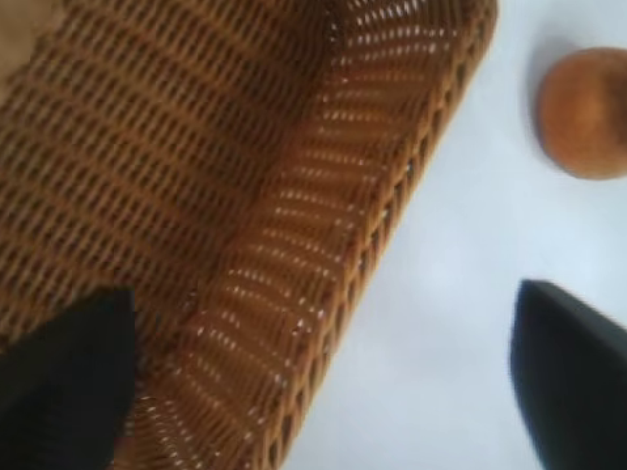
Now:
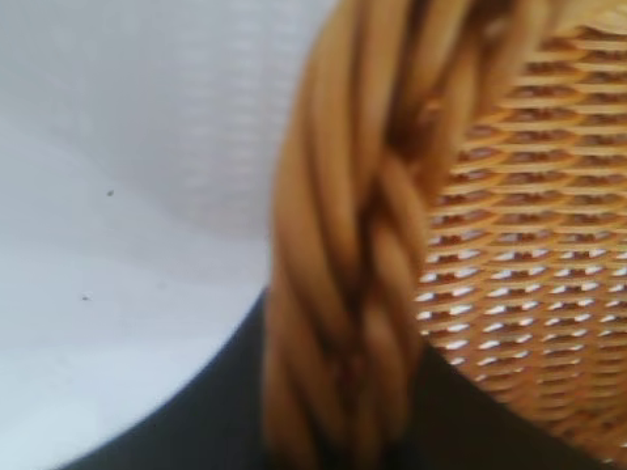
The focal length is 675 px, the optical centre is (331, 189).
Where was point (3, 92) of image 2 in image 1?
out of view
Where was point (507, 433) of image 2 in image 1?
on the gripper
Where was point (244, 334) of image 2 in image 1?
on the gripper
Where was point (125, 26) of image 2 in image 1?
out of view
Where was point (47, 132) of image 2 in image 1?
out of view
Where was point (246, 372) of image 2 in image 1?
on the gripper
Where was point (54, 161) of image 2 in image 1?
out of view
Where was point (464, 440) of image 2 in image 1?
on the gripper
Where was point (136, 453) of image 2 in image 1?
on the gripper
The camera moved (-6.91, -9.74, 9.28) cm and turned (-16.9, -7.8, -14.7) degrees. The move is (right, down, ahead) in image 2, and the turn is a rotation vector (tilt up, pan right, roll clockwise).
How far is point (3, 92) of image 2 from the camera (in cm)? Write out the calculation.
In image 1: out of view, so can't triangulate
Estimated depth ≈ 18.1 cm
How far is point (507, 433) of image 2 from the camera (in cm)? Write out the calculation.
In image 1: it moves with the camera, so can't triangulate
Estimated depth ≈ 7.0 cm
